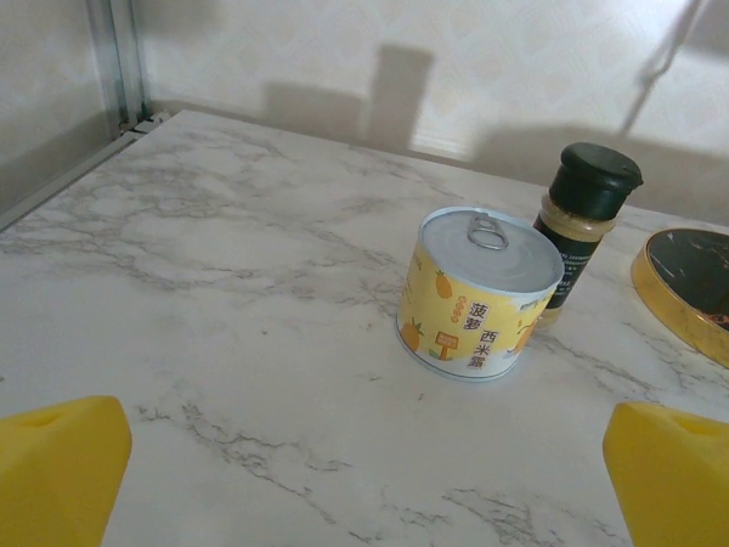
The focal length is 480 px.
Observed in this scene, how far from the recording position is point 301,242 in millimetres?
324

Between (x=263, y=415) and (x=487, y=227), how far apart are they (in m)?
0.150

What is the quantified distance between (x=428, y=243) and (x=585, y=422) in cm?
12.1

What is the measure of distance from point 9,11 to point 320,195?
25.3 cm

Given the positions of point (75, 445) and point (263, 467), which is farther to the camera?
point (263, 467)

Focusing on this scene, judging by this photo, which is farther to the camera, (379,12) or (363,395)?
(379,12)

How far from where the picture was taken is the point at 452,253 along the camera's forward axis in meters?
0.235

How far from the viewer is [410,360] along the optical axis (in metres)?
0.257

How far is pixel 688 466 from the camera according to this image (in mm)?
76

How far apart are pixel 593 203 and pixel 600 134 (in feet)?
0.802

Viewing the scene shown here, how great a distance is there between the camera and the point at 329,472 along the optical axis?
0.657 feet

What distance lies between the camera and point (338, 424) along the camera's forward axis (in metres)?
0.219

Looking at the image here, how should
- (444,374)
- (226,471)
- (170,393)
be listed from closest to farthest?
(226,471)
(170,393)
(444,374)

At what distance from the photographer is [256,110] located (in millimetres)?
478

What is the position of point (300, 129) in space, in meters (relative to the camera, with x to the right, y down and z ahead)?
(-0.065, -0.146, 0.483)

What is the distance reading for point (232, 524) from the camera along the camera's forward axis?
0.178 m

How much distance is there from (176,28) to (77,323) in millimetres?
327

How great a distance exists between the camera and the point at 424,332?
247 millimetres

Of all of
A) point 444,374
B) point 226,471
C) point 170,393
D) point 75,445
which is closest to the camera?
point 75,445

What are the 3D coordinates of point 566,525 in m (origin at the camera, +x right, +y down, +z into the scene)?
(0.085, 0.106, 0.197)

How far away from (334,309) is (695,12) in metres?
0.368

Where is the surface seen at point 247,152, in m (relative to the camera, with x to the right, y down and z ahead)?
(-0.102, -0.106, 0.414)

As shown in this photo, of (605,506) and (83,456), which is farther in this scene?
(605,506)
